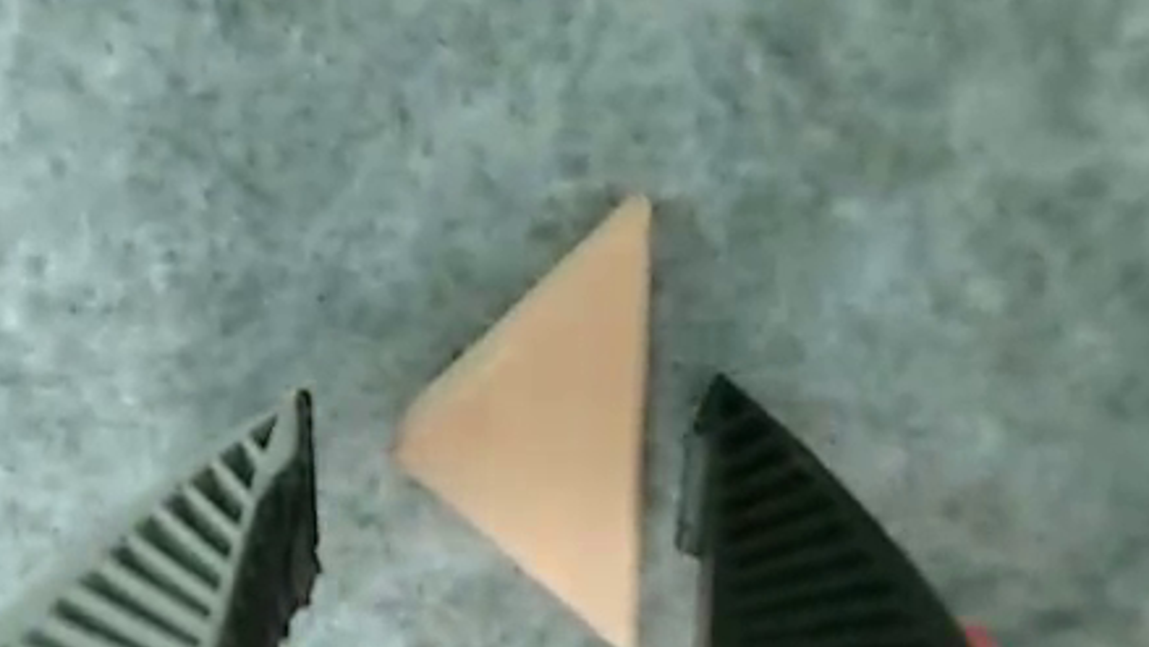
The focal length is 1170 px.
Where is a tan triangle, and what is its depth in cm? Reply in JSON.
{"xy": [527, 430], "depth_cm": 11.8}
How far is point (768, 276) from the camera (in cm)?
11.9
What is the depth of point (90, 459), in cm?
12.7
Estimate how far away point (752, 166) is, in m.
0.115
